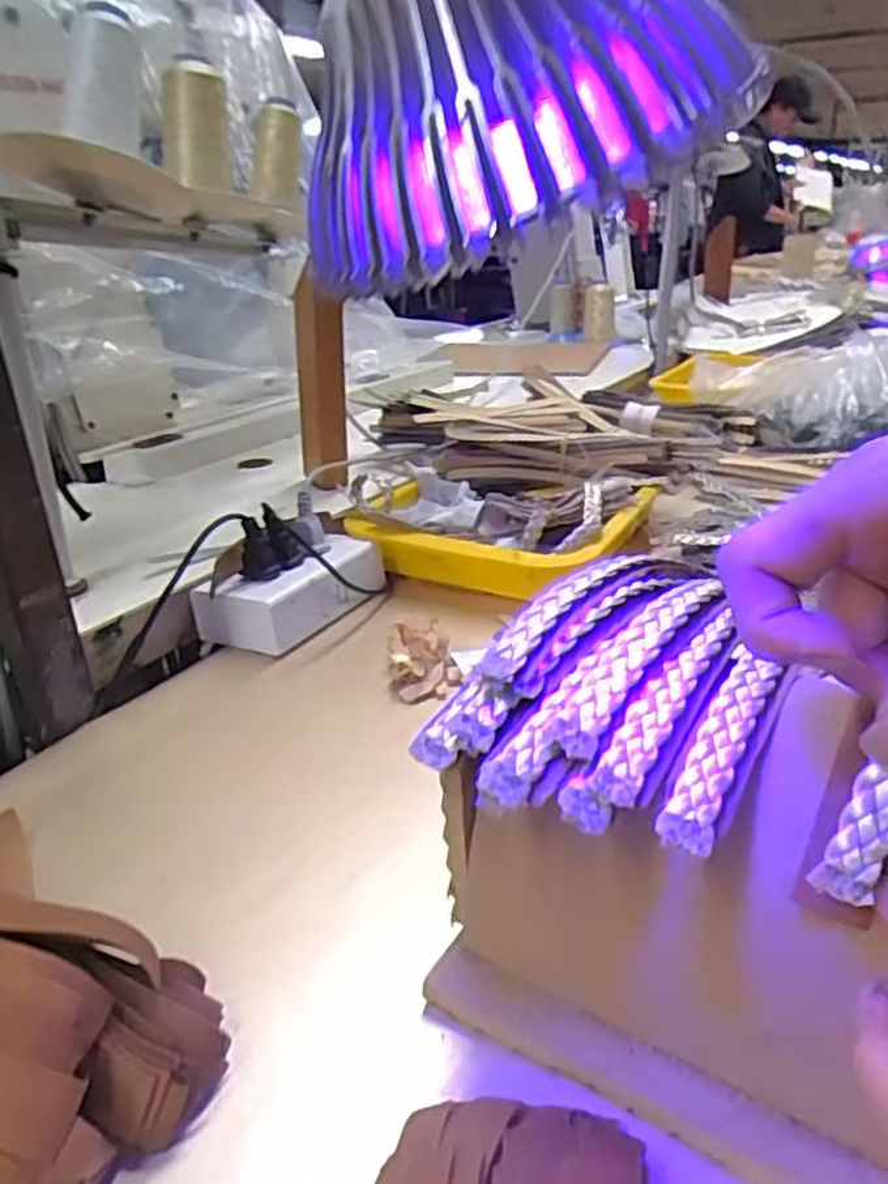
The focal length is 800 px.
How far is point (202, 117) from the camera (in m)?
0.620
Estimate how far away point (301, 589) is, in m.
0.523
